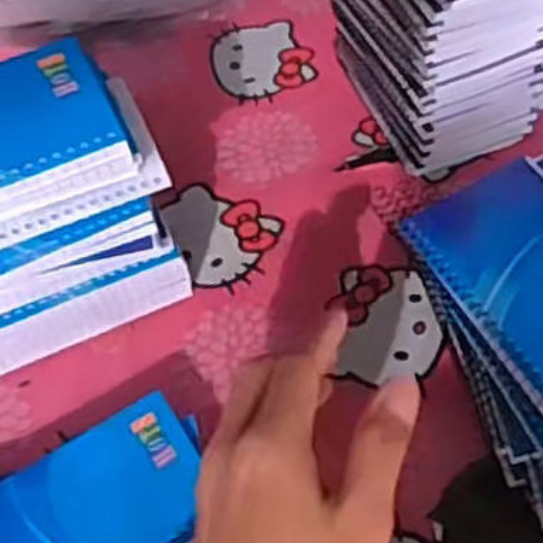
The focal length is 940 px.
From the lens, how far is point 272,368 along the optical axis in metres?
0.39

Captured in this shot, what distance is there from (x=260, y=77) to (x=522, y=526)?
36.9 cm

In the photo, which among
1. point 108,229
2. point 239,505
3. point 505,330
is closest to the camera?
point 239,505

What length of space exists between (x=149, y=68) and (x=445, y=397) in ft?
1.12

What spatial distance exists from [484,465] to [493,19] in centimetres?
24.5

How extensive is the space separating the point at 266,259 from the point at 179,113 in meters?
0.15

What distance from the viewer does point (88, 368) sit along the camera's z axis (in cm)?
55.5

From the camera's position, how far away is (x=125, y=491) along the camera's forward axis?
1.572 ft

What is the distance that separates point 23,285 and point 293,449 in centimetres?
20.8

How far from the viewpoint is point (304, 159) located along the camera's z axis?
633 millimetres

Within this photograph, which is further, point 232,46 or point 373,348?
point 232,46

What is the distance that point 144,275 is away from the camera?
532 mm

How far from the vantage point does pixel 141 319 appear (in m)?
0.57

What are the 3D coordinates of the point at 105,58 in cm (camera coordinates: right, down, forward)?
(-12.6, -16.3, 71.5)

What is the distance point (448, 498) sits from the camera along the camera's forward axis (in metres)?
0.48

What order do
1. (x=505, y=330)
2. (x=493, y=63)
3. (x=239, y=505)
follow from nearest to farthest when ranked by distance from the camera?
(x=239, y=505) → (x=505, y=330) → (x=493, y=63)

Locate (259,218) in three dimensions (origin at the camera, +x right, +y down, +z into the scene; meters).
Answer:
(-0.007, -0.035, 0.607)

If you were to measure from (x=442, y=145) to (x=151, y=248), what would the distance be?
0.680 ft

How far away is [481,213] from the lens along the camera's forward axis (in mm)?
475

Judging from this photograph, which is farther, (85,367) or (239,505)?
(85,367)

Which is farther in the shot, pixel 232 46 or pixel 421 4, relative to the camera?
pixel 232 46

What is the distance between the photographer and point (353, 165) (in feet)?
2.05

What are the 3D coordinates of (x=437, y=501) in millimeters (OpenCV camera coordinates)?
(84, 115, 483)
